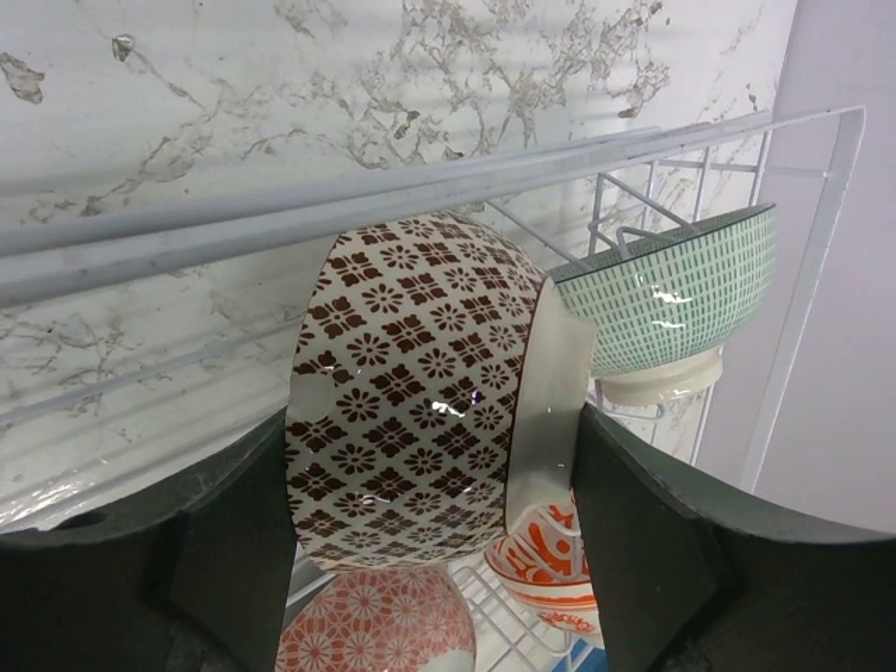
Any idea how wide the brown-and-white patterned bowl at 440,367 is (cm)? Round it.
7

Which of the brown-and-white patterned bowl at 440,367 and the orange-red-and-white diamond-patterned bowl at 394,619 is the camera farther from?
orange-red-and-white diamond-patterned bowl

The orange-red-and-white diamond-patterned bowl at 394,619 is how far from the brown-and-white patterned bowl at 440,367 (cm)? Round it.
16

